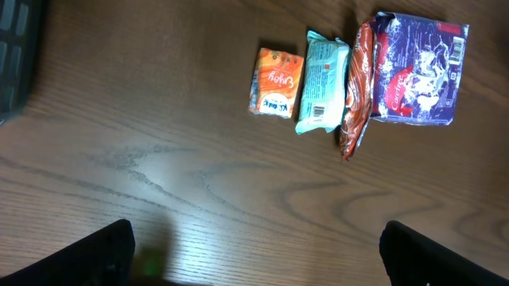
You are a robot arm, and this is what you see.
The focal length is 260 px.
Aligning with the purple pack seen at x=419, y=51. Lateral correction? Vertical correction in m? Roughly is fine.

right: 0.19 meters; up: 0.04 meters

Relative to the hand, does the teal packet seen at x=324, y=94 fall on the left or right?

right

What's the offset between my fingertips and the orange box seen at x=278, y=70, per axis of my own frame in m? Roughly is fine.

right: 0.03 meters; up: 0.02 meters; forward: 0.23 meters

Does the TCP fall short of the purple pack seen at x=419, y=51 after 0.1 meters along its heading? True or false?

true

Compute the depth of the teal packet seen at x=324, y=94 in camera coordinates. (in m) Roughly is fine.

approx. 0.31 meters

